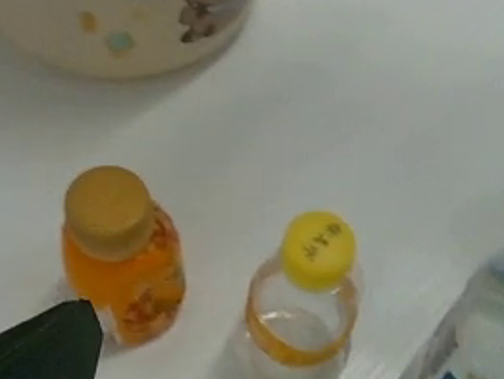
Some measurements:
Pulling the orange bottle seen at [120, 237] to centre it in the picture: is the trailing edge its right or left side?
left
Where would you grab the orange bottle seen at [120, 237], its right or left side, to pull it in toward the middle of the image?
right
